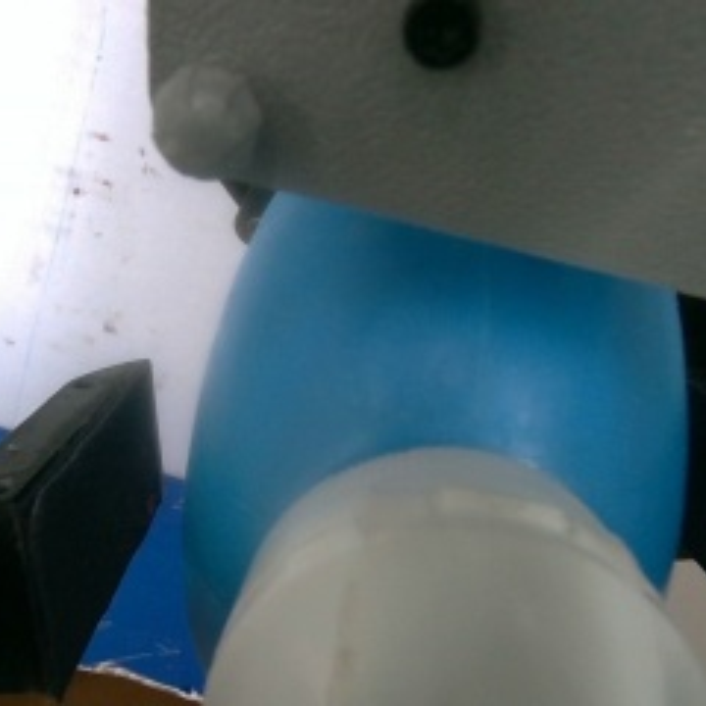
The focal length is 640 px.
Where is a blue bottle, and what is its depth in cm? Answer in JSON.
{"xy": [413, 339], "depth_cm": 7.1}
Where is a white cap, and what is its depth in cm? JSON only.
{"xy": [448, 592], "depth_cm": 4.9}
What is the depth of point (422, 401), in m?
0.07
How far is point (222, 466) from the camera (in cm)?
8.1
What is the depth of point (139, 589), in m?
0.27
